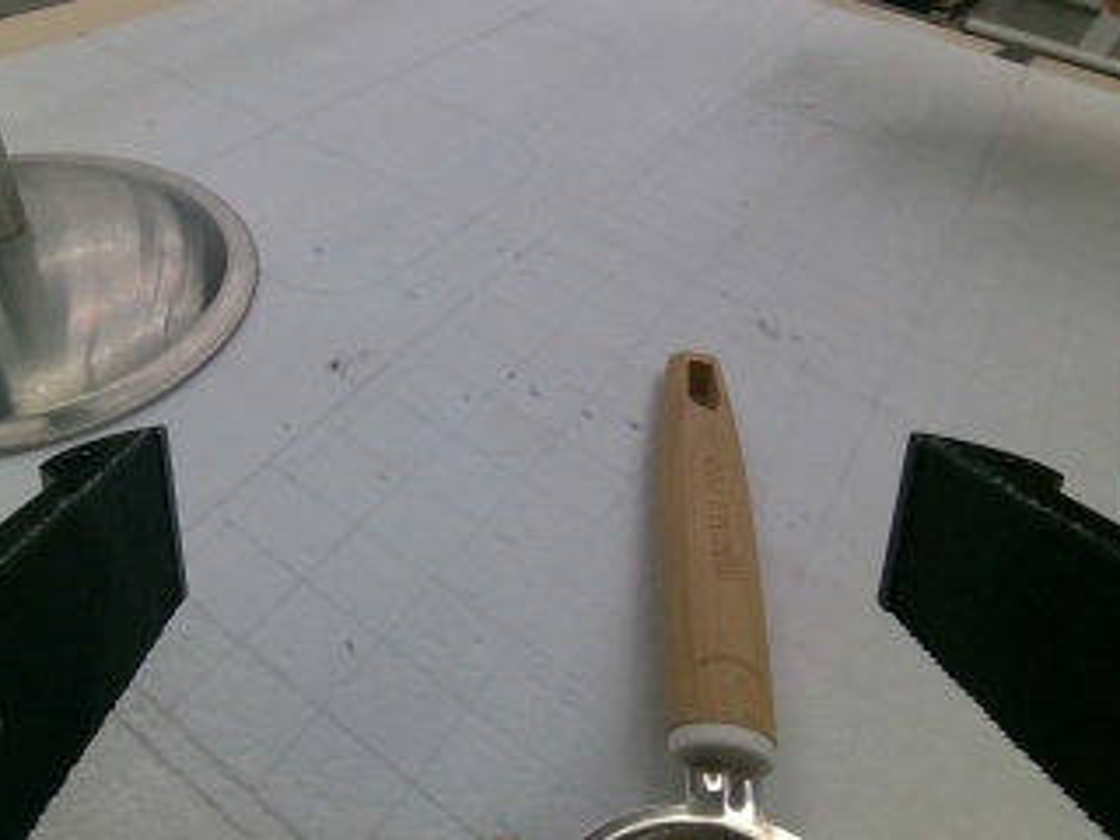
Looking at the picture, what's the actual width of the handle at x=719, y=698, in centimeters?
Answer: 2 cm.
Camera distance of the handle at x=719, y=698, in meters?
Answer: 0.14 m.
